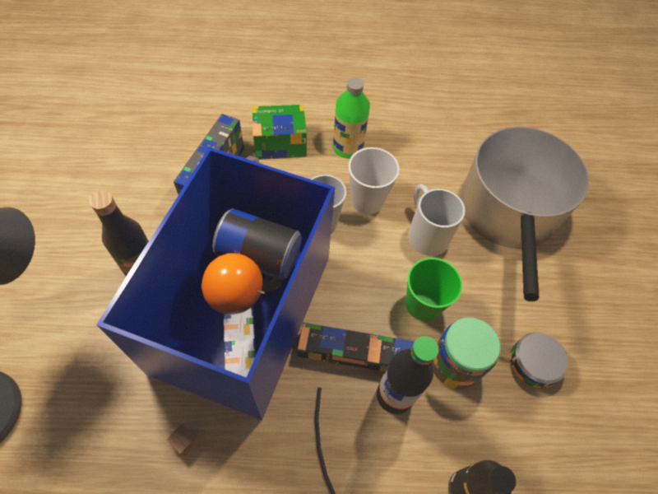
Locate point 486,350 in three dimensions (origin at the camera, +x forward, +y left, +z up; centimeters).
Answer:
(73.2, -23.0, -15.0)

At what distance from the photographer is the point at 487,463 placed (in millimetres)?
639

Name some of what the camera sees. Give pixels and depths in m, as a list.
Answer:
- can (539, 360): 0.800 m
- cup (432, 288): 0.878 m
- bottle (118, 231): 0.725 m

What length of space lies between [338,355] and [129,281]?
33.0 centimetres

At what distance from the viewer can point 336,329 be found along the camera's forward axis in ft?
2.641

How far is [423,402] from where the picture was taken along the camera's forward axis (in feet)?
2.604

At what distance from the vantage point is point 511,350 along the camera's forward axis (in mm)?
836

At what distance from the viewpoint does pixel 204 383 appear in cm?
67.7

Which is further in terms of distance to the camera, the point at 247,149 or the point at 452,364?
the point at 247,149

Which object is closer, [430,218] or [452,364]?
[452,364]

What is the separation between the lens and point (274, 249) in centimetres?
69.0

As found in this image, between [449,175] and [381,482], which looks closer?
[381,482]

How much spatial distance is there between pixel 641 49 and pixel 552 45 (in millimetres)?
223

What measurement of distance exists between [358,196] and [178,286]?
351 mm

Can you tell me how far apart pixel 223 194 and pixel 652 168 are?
34.88 inches

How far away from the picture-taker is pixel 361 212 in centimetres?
96.6

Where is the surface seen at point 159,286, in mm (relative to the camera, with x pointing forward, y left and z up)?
(727, 246, -58)

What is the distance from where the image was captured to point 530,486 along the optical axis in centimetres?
74.0
